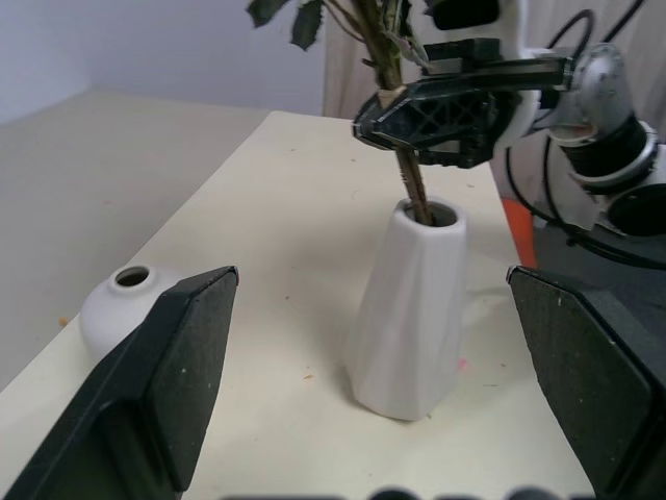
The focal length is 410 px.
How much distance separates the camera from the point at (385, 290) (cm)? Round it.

23 cm.

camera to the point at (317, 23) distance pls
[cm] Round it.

17 cm.

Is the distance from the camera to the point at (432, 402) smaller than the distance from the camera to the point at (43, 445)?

No.

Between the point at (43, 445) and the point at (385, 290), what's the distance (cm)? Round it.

18 cm.

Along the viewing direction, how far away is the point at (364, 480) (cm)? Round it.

24 cm.

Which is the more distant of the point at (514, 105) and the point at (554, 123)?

The point at (554, 123).

